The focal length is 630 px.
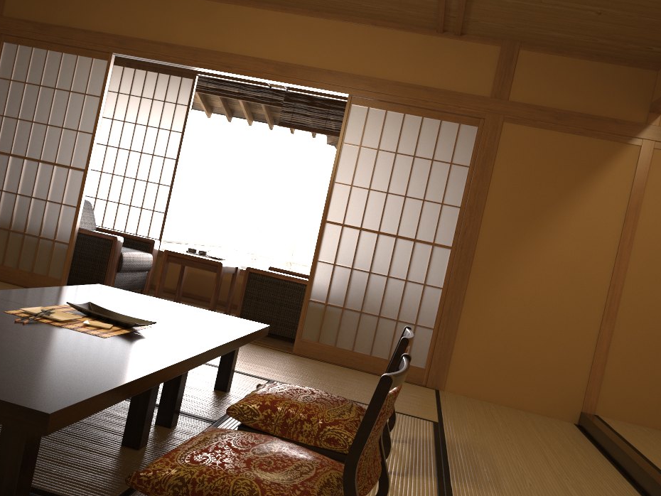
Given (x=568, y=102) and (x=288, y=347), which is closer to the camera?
(x=568, y=102)

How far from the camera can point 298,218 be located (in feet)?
41.1

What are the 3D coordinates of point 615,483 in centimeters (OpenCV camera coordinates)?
(139, 115, 308)

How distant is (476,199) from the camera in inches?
175

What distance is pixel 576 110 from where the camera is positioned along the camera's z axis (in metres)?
4.37

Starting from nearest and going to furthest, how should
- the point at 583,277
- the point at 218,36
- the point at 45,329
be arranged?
the point at 45,329 < the point at 583,277 < the point at 218,36

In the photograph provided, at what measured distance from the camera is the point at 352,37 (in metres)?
4.61

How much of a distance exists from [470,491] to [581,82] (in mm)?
3044

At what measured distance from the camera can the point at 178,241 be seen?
10.0 metres

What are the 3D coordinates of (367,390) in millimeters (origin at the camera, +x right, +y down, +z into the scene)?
(227, 888, 3925)

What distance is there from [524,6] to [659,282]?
6.67 ft

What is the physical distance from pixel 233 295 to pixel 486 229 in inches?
97.1

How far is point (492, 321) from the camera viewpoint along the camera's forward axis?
4.42 meters

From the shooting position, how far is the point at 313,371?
4.15m

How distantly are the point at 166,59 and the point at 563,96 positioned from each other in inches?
115

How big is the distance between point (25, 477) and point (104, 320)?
1.00 m

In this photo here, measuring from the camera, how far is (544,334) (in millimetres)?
4364

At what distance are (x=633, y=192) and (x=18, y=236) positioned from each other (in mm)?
6872

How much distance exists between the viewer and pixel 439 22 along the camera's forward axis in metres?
4.32

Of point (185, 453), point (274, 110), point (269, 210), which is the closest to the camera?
point (185, 453)

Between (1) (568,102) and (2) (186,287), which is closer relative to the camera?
(1) (568,102)

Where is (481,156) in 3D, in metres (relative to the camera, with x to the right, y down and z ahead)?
(1.06, -0.64, 4.44)
